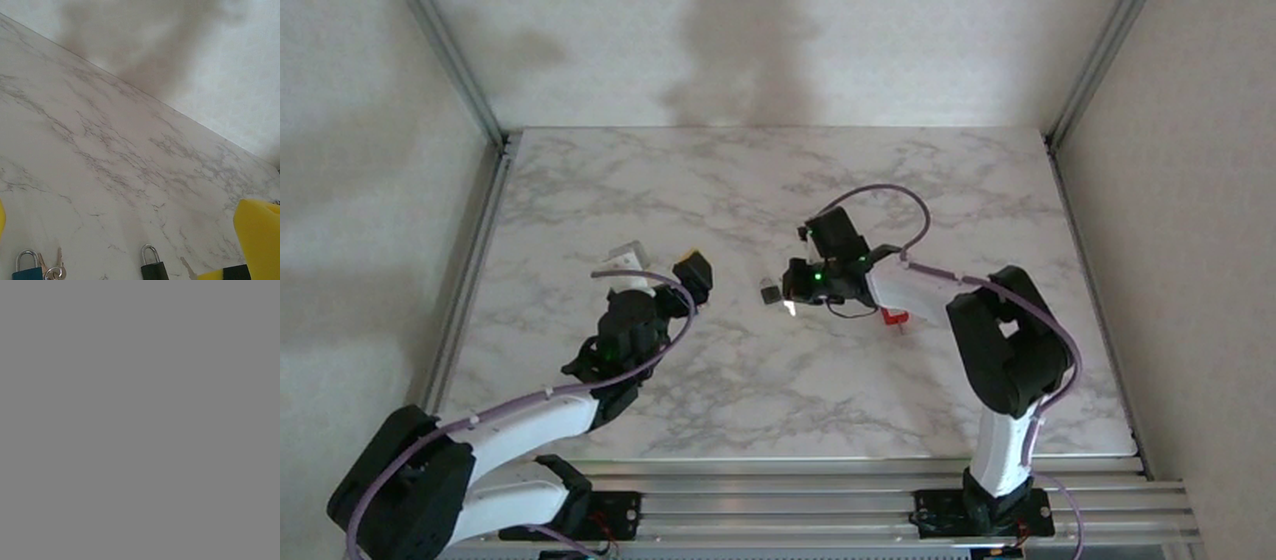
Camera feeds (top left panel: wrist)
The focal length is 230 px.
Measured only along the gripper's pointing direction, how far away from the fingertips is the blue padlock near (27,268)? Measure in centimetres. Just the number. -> 5.1
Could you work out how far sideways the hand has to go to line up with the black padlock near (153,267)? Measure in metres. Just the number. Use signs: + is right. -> 0.039
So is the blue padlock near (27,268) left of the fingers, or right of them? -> left
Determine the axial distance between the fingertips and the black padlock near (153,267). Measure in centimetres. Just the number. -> 8.8
